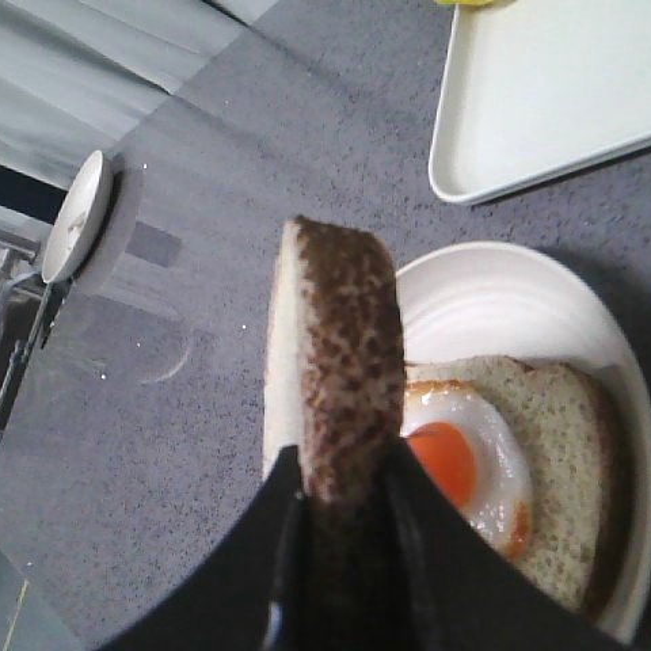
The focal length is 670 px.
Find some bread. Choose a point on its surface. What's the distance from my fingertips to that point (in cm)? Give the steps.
Where the fingertips would meet: at (354, 493), depth: about 11.7 cm
Bread: at (560, 414), depth: about 21.7 cm
Ahead = object depth - fingertip depth = 21.7 - 11.7 = 10.0 cm
Right of the fingertips: about 6.9 cm
Down from the fingertips: about 0.2 cm
Total distance = sqrt(ahead^2 + right^2 + down^2) = sqrt(10.0^2 + 6.9^2 + 0.2^2) = 12.2 cm
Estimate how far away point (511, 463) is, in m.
0.222
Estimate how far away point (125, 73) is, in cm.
85.7
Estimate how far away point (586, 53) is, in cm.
29.7
